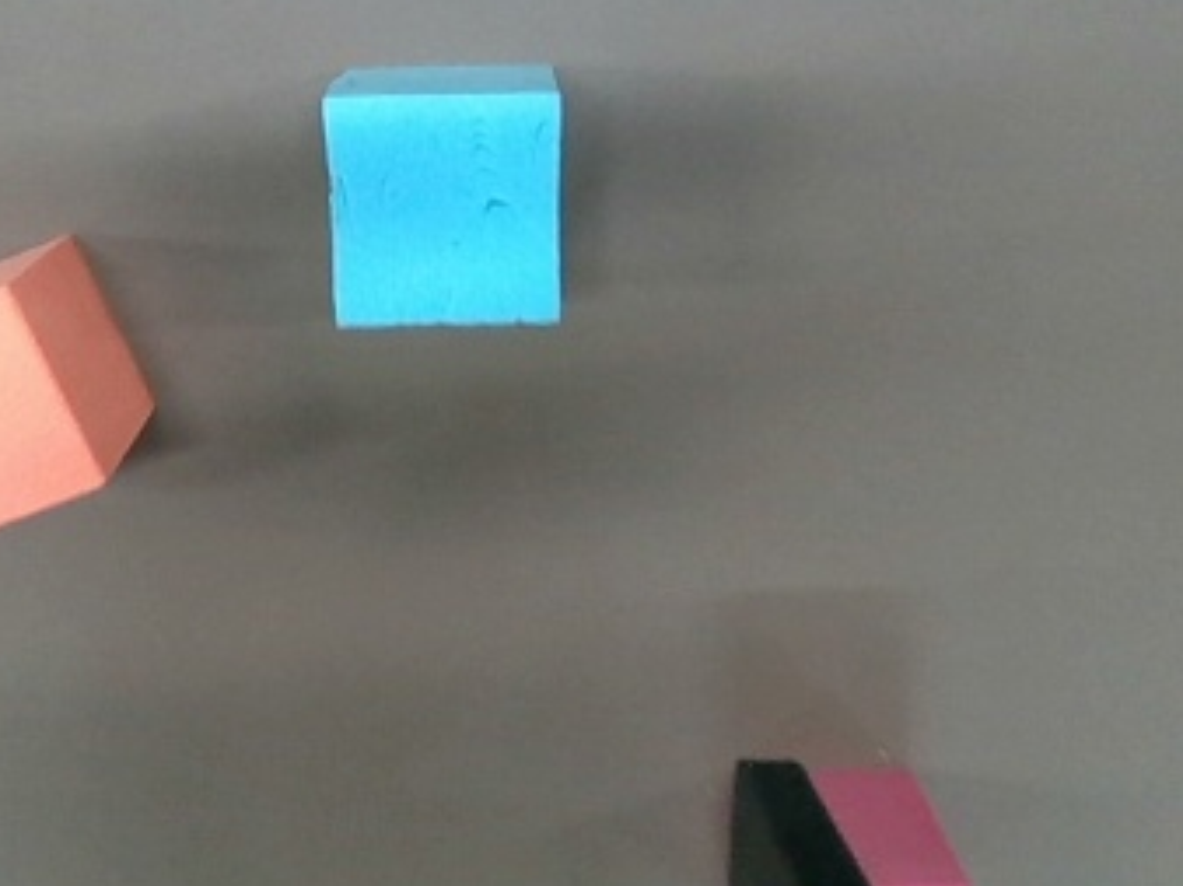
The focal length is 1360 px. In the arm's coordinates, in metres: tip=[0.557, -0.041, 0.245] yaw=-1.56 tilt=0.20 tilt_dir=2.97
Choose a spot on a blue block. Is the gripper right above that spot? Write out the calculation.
Blue block: at (439, 155)
Where the gripper would land: (409, 313)
Offset right in the picture ≈ 0.007 m
Offset up in the picture ≈ 0.040 m
Picture right, in the arm's axes = (cos(yaw), sin(yaw)) = (cos(-1.56), sin(-1.56)) = (0.011, -1.000)
Picture up, in the arm's axes = (-sin(yaw), cos(yaw)) = (1.000, 0.011)
Move = offset right × picture right + offset up × picture up = 0.007 × (0.011, -1.000) + 0.040 × (1.000, 0.011) = (0.040, -0.007) m
New position = tip + move = (0.557, -0.041) + (0.040, -0.007) = (0.597, -0.048) m
Length of the move = √(0.040² + (-0.007)²) = 0.041 m
Lined up (within 0.02 m)? 0.041 ≥ 0.02, so no
